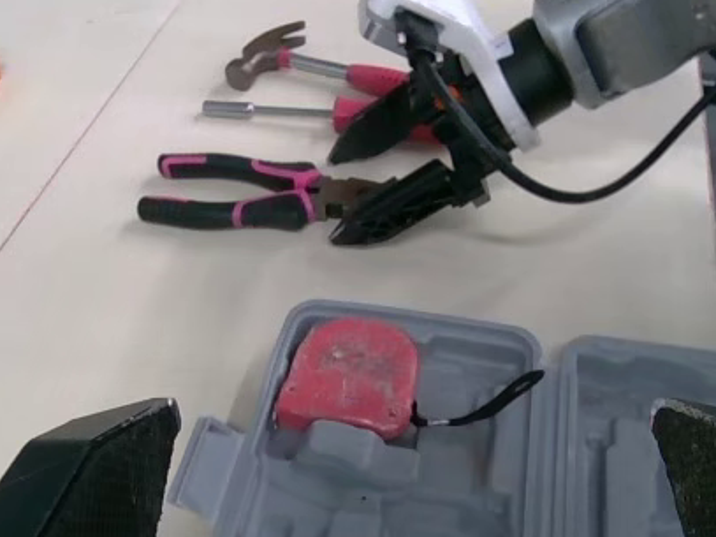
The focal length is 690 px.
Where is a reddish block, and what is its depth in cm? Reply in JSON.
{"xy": [350, 377], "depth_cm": 30.4}
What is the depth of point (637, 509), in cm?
27.1
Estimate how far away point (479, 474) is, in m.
0.290
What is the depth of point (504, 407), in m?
0.301
